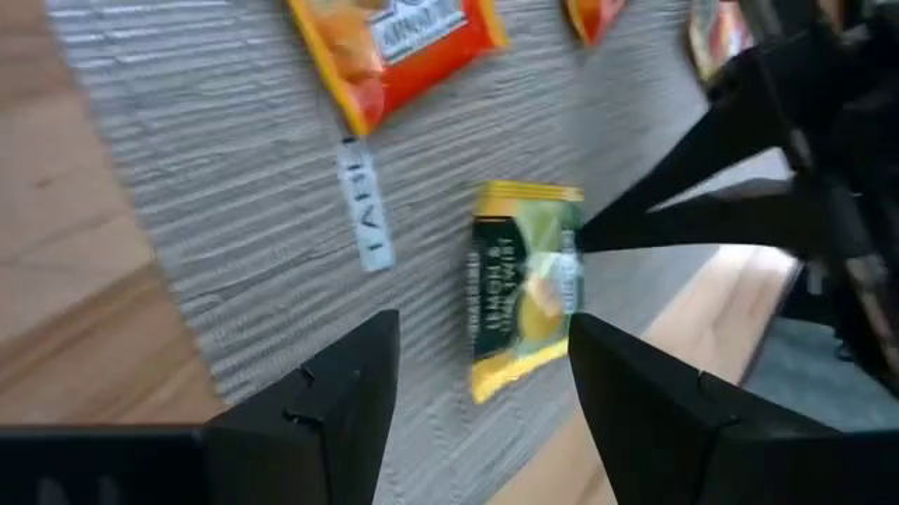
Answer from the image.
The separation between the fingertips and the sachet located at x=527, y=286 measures 46mm.
